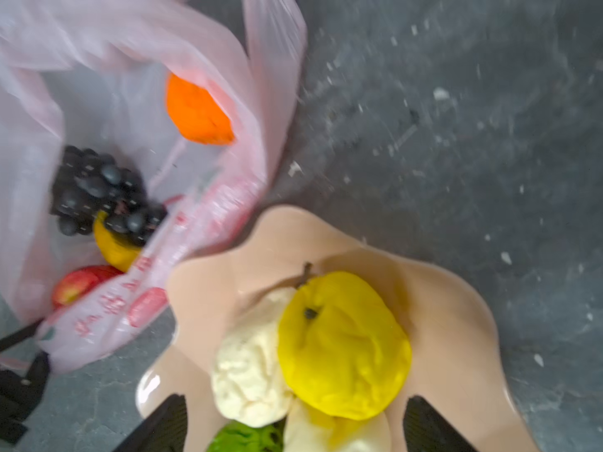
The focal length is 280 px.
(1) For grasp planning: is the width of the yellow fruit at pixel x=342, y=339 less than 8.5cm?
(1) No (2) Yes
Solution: (2) Yes
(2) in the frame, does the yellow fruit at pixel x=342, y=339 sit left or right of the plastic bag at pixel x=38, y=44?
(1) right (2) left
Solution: (1) right
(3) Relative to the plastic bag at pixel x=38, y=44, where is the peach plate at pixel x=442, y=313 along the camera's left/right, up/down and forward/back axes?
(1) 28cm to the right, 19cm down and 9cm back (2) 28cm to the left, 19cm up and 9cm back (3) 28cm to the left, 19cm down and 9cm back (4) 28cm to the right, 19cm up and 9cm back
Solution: (1) 28cm to the right, 19cm down and 9cm back
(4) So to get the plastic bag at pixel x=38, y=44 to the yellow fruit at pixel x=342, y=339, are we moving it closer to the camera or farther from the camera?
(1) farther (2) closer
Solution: (2) closer
